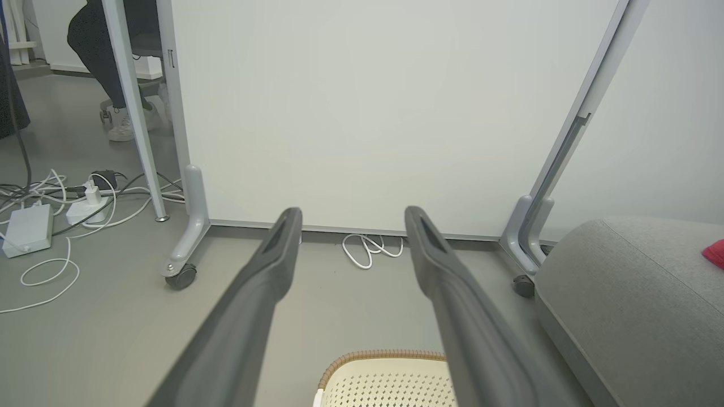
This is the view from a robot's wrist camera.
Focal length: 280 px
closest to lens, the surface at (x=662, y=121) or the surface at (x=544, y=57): surface at (x=544, y=57)
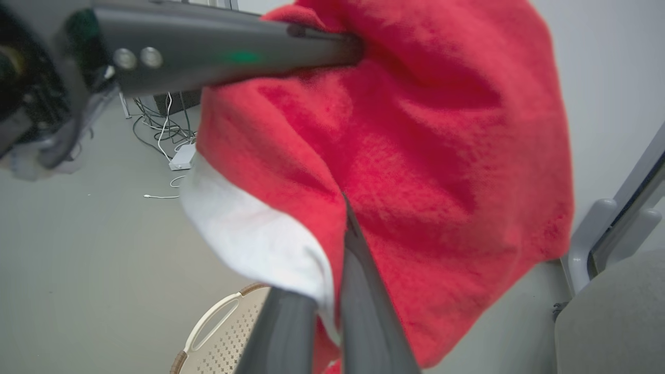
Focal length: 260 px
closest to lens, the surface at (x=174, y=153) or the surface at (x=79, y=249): surface at (x=79, y=249)
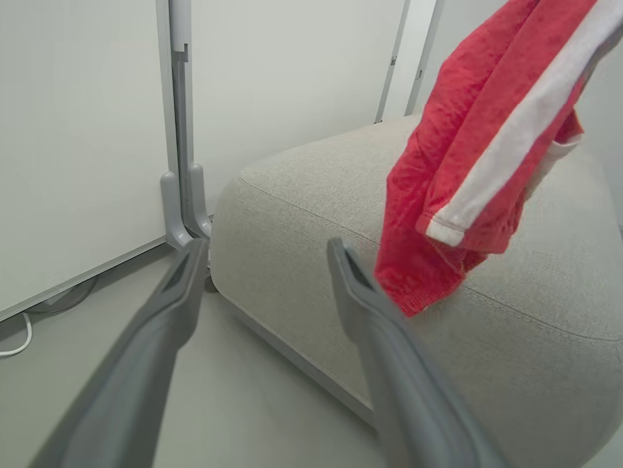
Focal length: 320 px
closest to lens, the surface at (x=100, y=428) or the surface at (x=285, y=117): surface at (x=100, y=428)
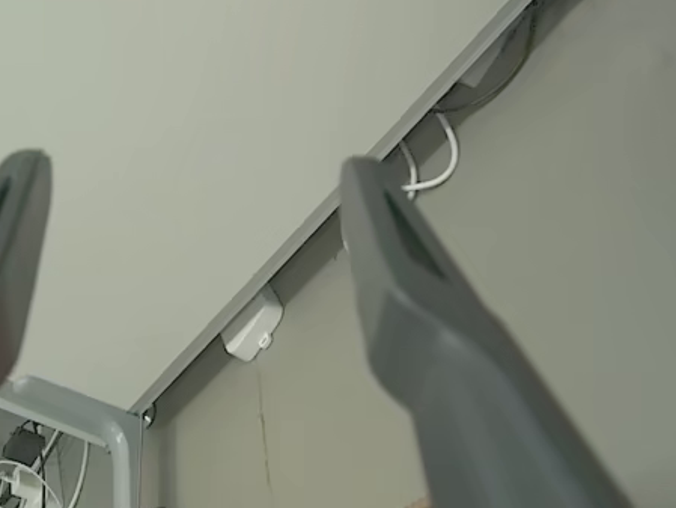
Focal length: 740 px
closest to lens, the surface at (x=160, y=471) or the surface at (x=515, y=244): surface at (x=515, y=244)
